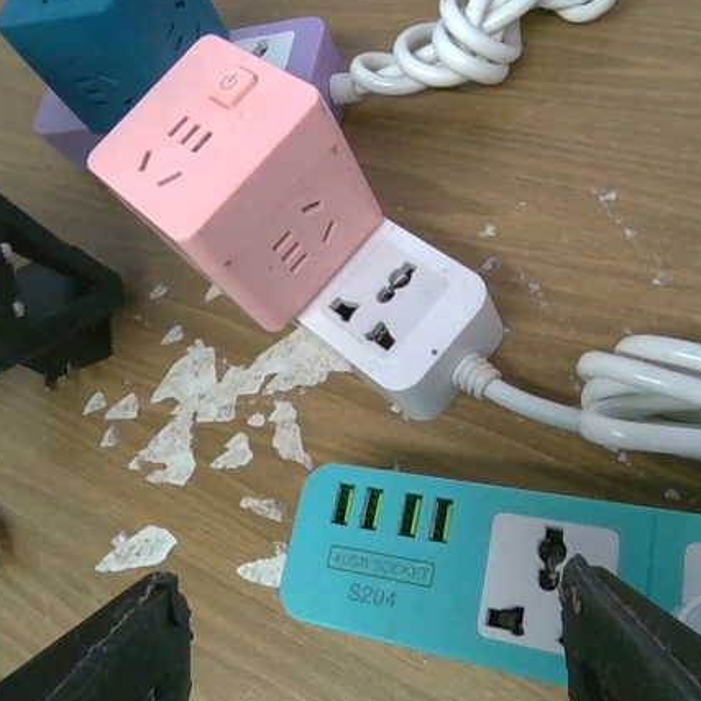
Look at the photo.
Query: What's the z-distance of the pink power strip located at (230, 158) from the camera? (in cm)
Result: Depth: 17.9 centimeters.
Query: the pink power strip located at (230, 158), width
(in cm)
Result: Close to 8.1 centimeters.
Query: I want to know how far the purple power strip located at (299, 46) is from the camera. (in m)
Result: Depth: 0.279 meters.
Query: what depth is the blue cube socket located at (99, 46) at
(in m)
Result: I'd estimate 0.245 meters.
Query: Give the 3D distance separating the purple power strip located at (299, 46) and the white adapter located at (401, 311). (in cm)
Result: Straight line: 14.5 centimeters.
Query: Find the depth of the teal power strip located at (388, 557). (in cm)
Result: Depth: 18.7 centimeters.
